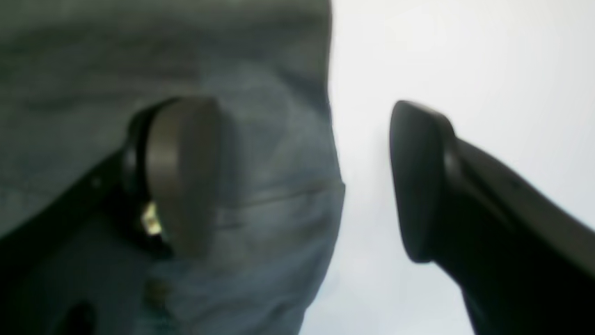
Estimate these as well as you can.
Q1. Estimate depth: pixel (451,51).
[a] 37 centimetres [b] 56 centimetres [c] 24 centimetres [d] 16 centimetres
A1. d

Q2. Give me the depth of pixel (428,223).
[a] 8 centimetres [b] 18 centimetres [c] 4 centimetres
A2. a

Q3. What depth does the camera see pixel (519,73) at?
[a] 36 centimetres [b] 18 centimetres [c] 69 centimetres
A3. b

